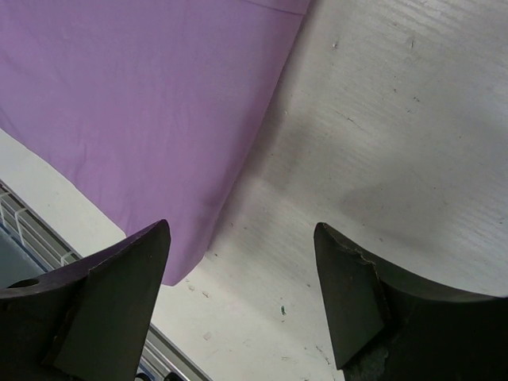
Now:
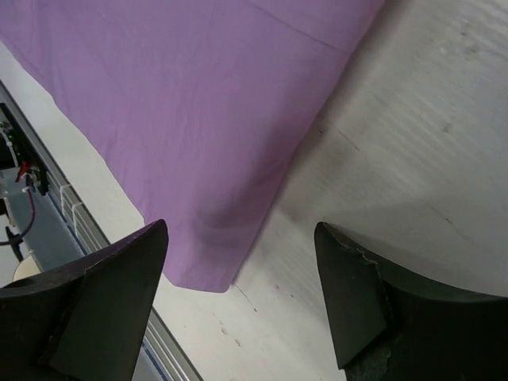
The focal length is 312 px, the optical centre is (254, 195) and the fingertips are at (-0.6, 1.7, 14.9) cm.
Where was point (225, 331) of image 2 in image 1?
[192, 287]
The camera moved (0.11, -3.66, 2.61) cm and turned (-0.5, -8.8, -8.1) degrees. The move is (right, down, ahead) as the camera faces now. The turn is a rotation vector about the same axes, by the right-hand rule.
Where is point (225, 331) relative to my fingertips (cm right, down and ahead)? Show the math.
Match in image 1: (192, 287)
Lens distortion: small
Corrected for the turn = (192, 287) rotated by (0.5, 8.8, 8.1) degrees = (229, 276)
Parallax in y = 276 - 331 = -55 px
Pixels from centre = 276 - 195 = 81 px
Depth = (focal length × move down - pixels from centre × move ahead) / parallax = (312 × (-3.66) - 81 × 2.61) / (-55) = (-1141.92 - 211.41) / (-55) = -1353.33 / (-55) = 24.6 cm
Right of the camera = (x - centre x) × depth / focal length = (225 - 254) × 24.6 / 312 = -2.3 cm
Down from the camera = (y - centre y) × depth / focal length = (331 - 195) × 24.6 / 312 = 10.7 cm
Offset = (right, down, depth) - fingertips = (-2.3, 10.7, 24.6) - (-0.6, 1.7, 14.9) = (-1.7, 9.0, 9.7) cm
Would closing now pinch that exact spot? no
